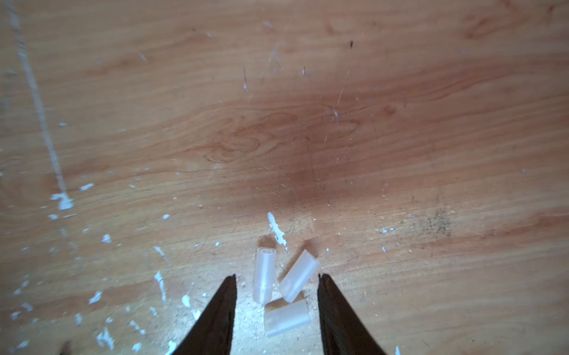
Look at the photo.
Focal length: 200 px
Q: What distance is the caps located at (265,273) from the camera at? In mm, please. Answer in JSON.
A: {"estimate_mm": 157}
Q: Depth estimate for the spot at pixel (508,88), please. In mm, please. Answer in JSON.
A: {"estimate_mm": 176}
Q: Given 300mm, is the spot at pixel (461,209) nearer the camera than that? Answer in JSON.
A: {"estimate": true}
